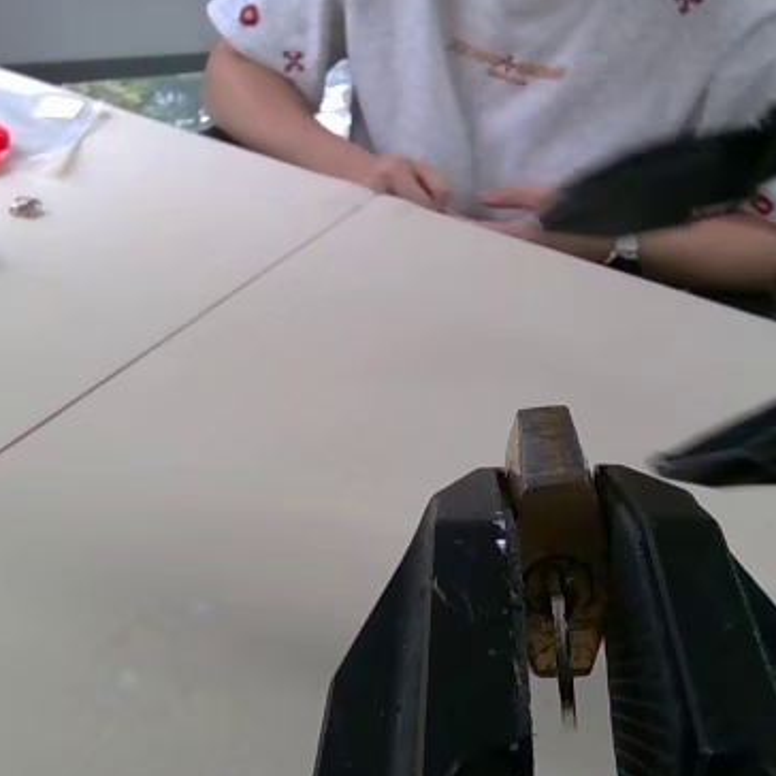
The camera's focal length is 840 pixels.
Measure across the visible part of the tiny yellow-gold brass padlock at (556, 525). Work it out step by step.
Physical size ~ 3.5 cm
Endpoints: (541, 408), (577, 677)
Size in pixels = sqrt((577 - 541)**2 + (677 - 408)**2) = 271 px
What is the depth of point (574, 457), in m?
0.10
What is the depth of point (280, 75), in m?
0.78
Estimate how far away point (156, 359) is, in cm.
37.1
